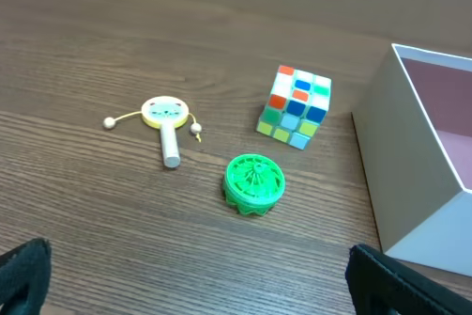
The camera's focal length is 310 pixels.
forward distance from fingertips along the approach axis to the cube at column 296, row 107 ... 208 millimetres
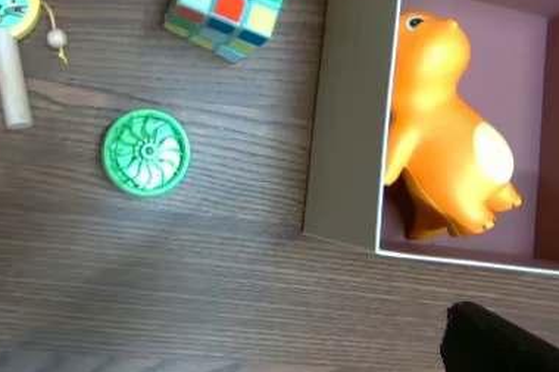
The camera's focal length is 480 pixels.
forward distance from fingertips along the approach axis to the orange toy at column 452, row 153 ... 179 millimetres
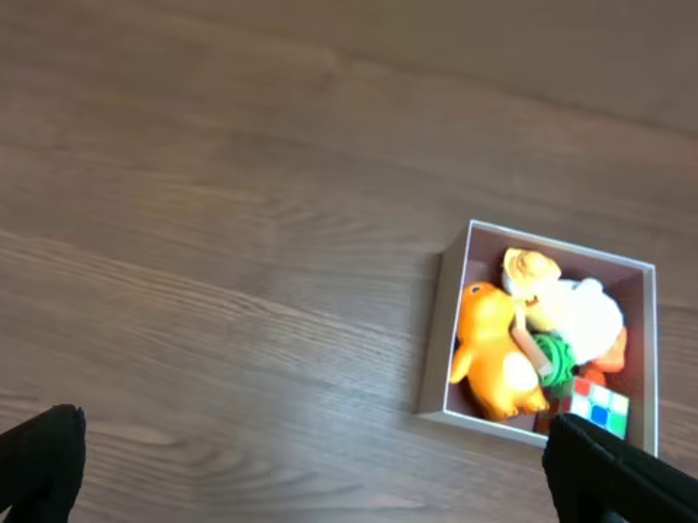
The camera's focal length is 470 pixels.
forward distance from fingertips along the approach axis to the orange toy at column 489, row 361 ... 298 millimetres
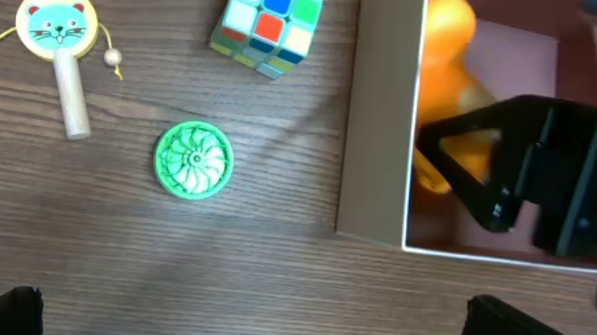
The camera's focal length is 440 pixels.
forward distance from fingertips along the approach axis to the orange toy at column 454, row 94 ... 202 millimetres
